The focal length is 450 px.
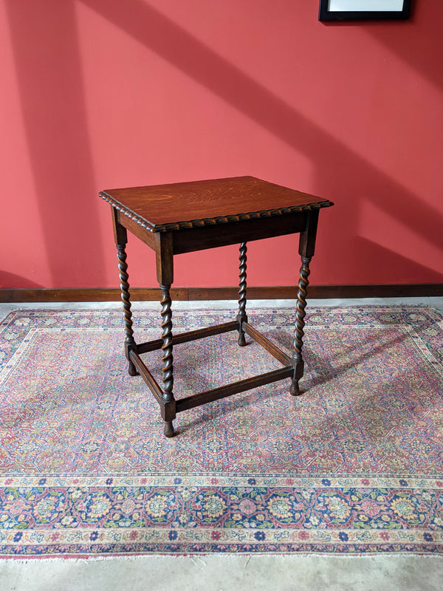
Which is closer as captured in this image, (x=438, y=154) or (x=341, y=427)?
(x=341, y=427)

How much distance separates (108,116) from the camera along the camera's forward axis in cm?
305

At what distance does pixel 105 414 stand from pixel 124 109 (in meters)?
2.00

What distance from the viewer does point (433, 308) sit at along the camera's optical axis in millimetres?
3387

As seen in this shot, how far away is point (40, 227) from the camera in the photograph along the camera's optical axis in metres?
3.29

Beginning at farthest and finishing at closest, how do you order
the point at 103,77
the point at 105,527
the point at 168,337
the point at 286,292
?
the point at 286,292, the point at 103,77, the point at 168,337, the point at 105,527

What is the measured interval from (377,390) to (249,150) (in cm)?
181

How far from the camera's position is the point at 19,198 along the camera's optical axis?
10.6 ft

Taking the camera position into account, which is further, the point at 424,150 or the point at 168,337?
the point at 424,150

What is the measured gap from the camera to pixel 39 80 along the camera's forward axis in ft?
9.68

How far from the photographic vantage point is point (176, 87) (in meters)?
3.01

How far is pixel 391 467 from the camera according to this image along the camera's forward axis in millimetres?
1941

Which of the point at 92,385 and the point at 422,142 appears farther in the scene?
the point at 422,142

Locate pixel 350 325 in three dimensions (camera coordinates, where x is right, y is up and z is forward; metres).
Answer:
(0.90, -0.21, 3.15)

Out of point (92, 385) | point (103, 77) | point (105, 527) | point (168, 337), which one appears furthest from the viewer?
point (103, 77)

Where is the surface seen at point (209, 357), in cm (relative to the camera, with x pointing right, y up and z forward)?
(-7, -38, 276)

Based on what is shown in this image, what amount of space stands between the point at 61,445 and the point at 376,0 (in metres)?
3.16

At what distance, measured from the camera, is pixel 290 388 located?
2.48m

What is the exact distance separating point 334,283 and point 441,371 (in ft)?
3.71

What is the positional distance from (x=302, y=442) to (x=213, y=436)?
16.4 inches

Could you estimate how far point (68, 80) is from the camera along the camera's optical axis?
296 centimetres

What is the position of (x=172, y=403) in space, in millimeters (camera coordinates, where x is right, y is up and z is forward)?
(-226, -498, 2080)

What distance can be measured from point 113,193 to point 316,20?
1.86 metres
